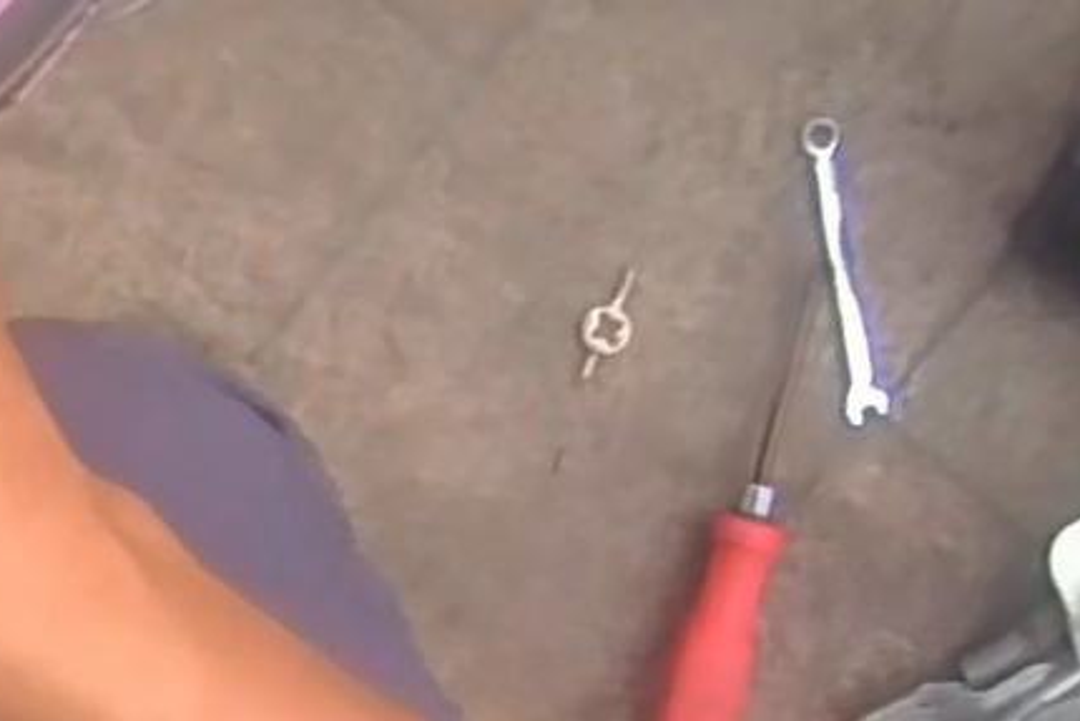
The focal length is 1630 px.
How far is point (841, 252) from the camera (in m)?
0.614
